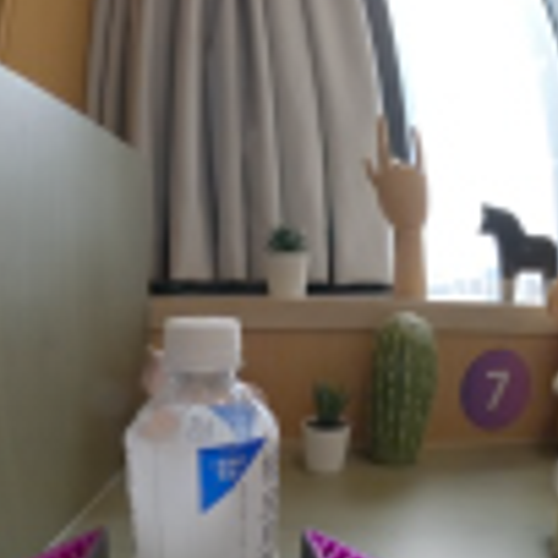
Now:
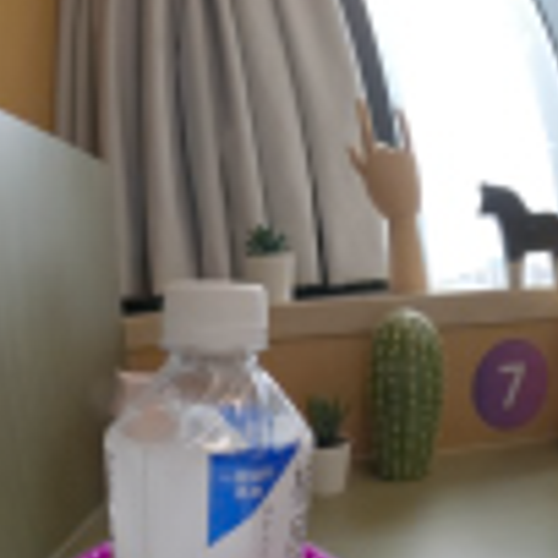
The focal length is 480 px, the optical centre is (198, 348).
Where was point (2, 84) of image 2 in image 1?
[39, 66]
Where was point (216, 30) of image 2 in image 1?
[247, 32]
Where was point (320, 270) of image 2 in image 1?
[328, 269]
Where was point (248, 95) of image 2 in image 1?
[274, 98]
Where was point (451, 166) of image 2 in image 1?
[457, 180]
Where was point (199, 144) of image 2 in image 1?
[224, 141]
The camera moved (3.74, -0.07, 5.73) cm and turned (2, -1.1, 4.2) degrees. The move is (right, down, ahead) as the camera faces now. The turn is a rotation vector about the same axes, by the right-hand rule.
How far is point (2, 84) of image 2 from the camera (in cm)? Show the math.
In image 1: (39, 66)
Lens distortion: too large to triangulate
Depth ≈ 76.7 cm
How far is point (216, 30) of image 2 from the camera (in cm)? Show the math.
In image 1: (247, 32)
Lens distortion: too large to triangulate
Depth ≈ 81.0 cm
